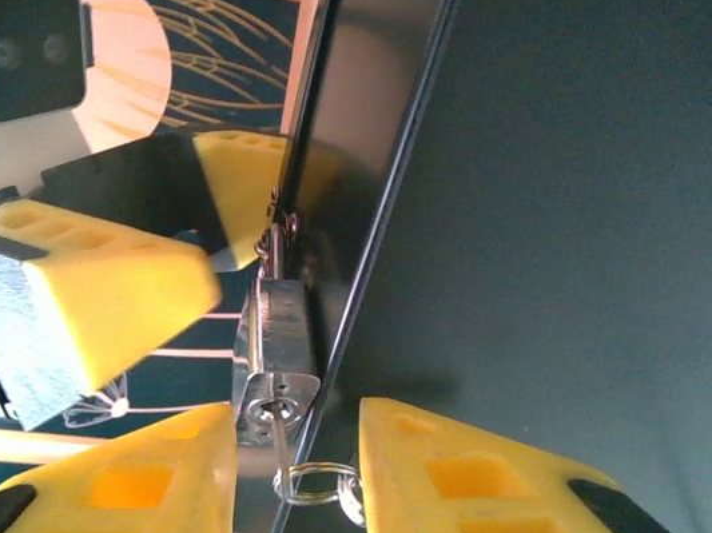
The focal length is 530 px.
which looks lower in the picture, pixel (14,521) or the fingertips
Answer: pixel (14,521)
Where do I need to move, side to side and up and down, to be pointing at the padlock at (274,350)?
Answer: left by 0.4cm; up by 0.3cm
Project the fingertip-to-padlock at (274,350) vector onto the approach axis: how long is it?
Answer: 1.8cm
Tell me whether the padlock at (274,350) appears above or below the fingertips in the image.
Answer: above
